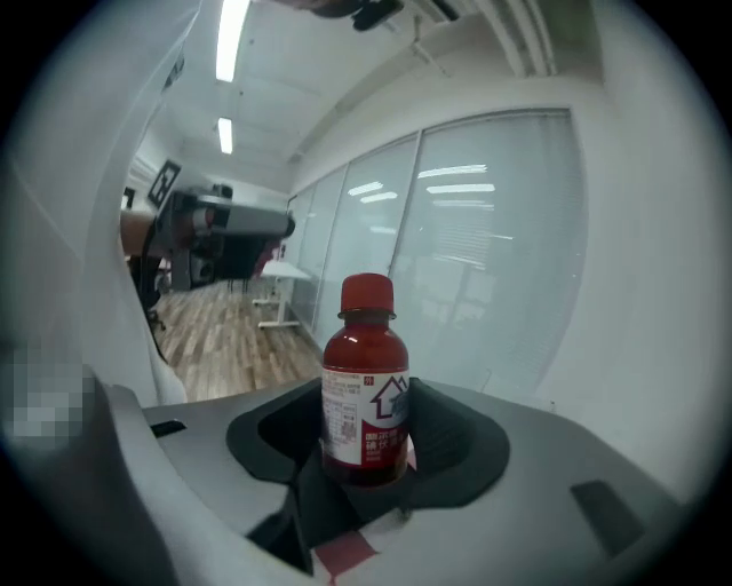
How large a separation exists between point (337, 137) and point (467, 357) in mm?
3026

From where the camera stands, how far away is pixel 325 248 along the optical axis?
203.9 centimetres

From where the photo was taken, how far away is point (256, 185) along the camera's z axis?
117.18 inches

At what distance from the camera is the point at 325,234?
2.077m

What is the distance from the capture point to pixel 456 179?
89.6cm

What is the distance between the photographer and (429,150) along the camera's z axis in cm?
103.0

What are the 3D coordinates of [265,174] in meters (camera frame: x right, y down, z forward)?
(-2.166, -2.512, 2.973)

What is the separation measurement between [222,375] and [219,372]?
0.053 m

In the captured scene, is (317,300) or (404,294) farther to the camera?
(317,300)

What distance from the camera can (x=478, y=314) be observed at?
80.0 centimetres

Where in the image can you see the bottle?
(366, 379)

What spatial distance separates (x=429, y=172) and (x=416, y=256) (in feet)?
2.054

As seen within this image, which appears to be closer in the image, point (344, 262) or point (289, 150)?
point (344, 262)

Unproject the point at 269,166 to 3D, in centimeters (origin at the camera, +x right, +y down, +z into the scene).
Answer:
(-209.1, -268.2, 293.1)

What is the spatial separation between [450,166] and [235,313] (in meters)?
2.725

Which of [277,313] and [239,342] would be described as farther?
[277,313]

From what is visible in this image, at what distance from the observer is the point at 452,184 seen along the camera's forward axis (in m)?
0.920

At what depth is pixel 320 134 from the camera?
2288mm
